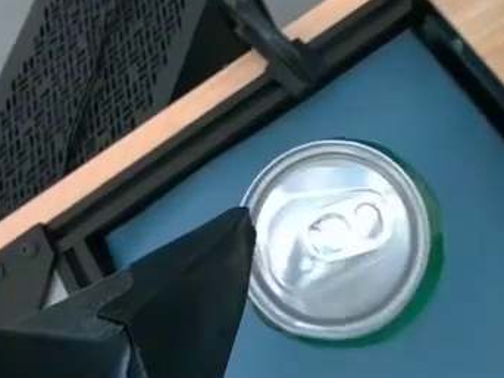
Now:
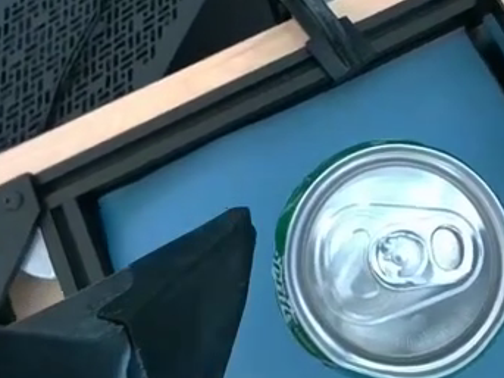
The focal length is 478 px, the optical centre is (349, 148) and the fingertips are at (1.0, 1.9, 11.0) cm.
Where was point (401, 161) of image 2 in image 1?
[323, 155]
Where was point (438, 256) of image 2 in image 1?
[361, 228]
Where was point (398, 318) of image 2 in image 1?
[333, 284]
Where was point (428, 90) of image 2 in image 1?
[387, 90]
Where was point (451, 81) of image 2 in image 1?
[407, 79]
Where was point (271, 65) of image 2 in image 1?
[237, 93]
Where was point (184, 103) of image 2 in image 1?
[166, 140]
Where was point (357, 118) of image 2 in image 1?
[324, 126]
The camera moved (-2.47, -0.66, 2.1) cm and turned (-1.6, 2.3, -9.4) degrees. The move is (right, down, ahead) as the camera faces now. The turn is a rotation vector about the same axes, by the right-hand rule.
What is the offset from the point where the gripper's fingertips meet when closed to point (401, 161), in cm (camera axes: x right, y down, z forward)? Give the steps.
In image 1: (323, 155)
Lens distortion: small
Without the rotation = (323, 155) rotated by (1.6, -2.3, 9.4) degrees = (304, 136)
Shift in x = 304 - 401 = -97 px
Pixels from centre = 304 - 349 = -45 px
Depth = (focal length * move right - pixels from centre * move ahead) / shift = (478 * (-2.47) - (-45) * 2.1) / (-97) = (-1180.66 - (-94.5)) / (-97) = -1086.16 / (-97) = 11.2 cm
Right of the camera = (x - centre x) * depth / focal length = (401 - 349) * 11.2 / 478 = 1.2 cm
Down from the camera = (y - centre y) * depth / focal length = (161 - 148) * 11.2 / 478 = 0.3 cm
Offset = (right, down, depth) - fingertips = (1.2, 0.3, 11.2) - (1.0, 1.9, 11.0) = (0.2, -1.6, 0.2) cm
Is that point where the fingertips would close? maybe
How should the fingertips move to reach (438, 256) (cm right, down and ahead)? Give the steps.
In image 1: (361, 228)
Lens distortion: small
Without the rotation = (361, 228) rotated by (1.6, -2.3, 9.4) degrees = (330, 214)
Shift in x = 330 - 438 = -108 px
Pixels from centre = 330 - 349 = -19 px
Depth = (focal length * move right - pixels from centre * move ahead) / shift = (478 * (-2.47) - (-19) * 2.1) / (-108) = (-1180.66 - (-39.9)) / (-108) = -1140.76 / (-108) = 10.6 cm
Right of the camera = (x - centre x) * depth / focal length = (438 - 349) * 10.6 / 478 = 2.0 cm
Down from the camera = (y - centre y) * depth / focal length = (256 - 148) * 10.6 / 478 = 2.4 cm
Offset = (right, down, depth) - fingertips = (2.0, 2.4, 10.6) - (1.0, 1.9, 11.0) = (1.0, 0.5, -0.4) cm
Is that point where the fingertips would close? yes
